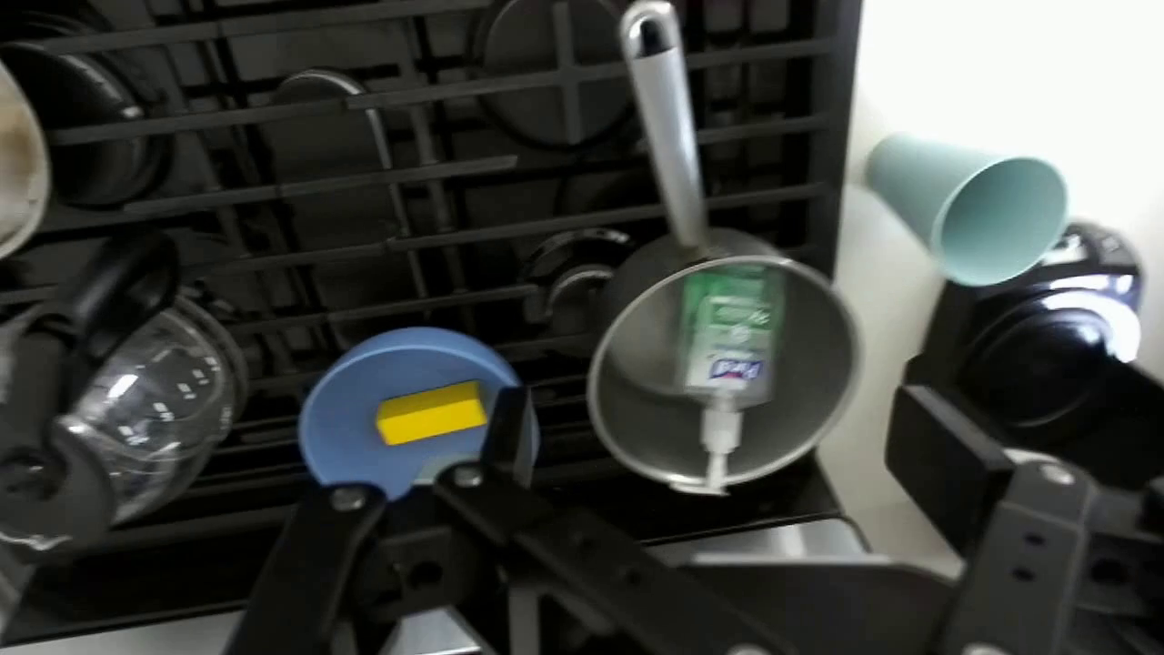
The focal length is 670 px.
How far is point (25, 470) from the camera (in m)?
0.363
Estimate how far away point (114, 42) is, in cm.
40.6
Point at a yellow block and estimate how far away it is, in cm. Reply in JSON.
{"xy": [432, 411], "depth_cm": 52.9}
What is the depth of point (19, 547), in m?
0.604
